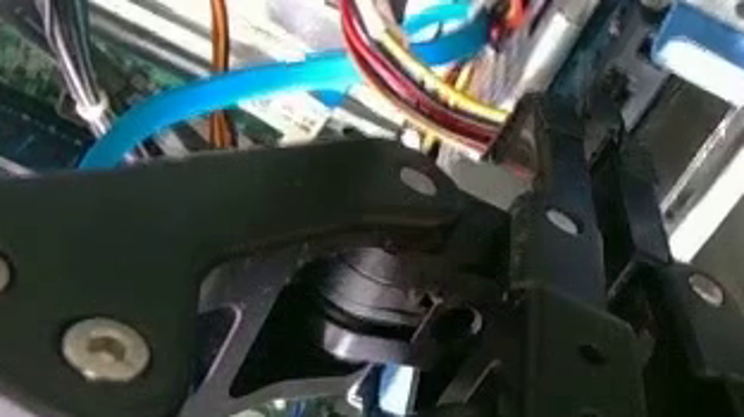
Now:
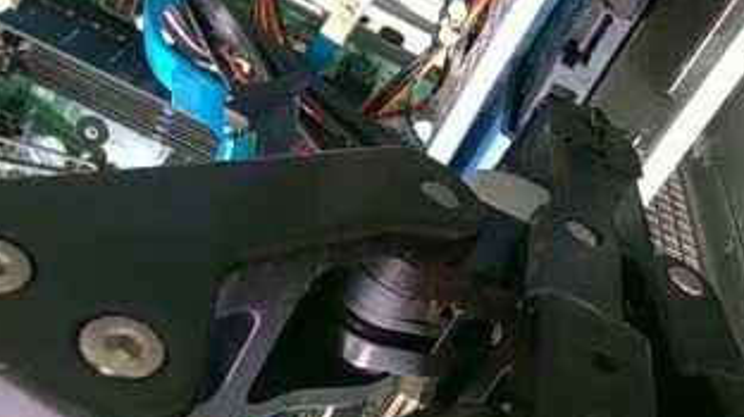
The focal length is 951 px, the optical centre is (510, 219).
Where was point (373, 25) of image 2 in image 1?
[334, 124]
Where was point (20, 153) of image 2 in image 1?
out of view
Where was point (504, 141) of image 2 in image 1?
hidden
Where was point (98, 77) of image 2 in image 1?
hidden
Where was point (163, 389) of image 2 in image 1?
on the gripper
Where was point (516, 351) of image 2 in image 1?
on the gripper
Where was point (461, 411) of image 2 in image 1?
on the gripper
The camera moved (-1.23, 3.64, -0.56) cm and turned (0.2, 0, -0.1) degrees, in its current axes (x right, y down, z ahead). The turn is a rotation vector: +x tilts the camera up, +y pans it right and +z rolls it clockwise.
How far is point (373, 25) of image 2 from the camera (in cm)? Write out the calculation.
In image 1: (334, 124)
Lens distortion: small
With the camera's turn undone = (334, 124) rotated by (-0.2, 0, 0.1) degrees = (334, 127)
Parallax in y = 127 − 25 = 102 px
Pixels from centre = 127 − 219 = -92 px
Depth = (focal length × move down − pixels from centre × move ahead) / parallax = (951 × 3.64 − (-92) × (-0.56)) / 102 = (3461.64 − 51.52) / 102 = 3410.12 / 102 = 33.4 cm
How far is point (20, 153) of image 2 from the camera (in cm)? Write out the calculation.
In image 1: out of view, so can't triangulate
Estimated depth ≈ 34.3 cm
